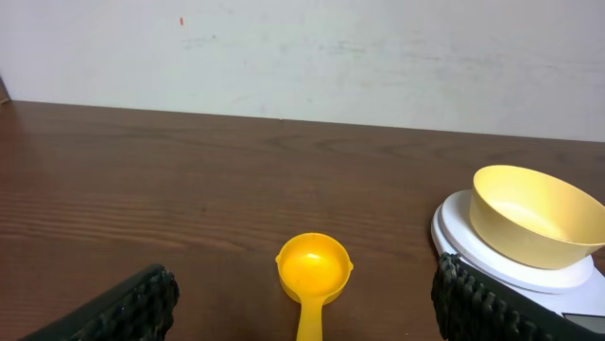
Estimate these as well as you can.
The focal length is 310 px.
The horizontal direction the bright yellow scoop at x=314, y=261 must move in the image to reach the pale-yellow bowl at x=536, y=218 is right.
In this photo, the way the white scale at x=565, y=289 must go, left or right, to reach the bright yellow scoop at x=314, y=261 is left.
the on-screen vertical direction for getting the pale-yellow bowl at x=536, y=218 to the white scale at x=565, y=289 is down
